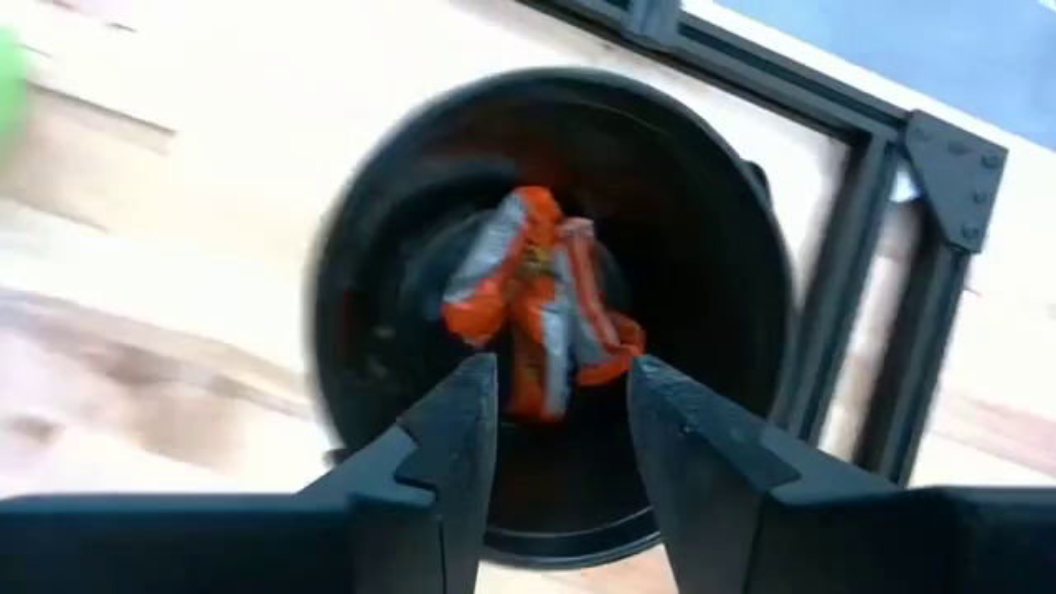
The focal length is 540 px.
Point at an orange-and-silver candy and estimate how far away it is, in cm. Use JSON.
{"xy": [537, 319], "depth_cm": 23.9}
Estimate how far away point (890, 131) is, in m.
0.278
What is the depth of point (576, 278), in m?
0.239
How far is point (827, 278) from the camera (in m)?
0.277
